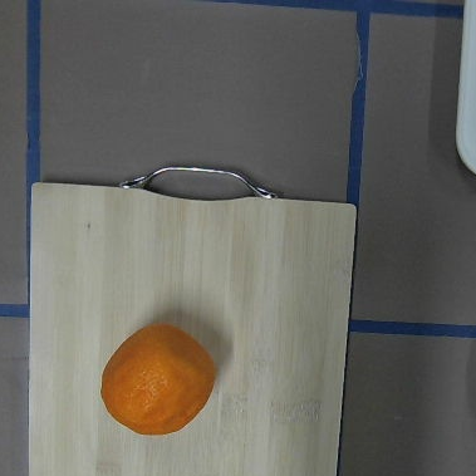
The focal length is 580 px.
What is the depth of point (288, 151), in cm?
44.5
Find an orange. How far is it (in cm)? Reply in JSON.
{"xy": [160, 378], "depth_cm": 38.6}
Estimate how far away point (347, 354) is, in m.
0.466
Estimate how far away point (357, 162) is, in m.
0.447
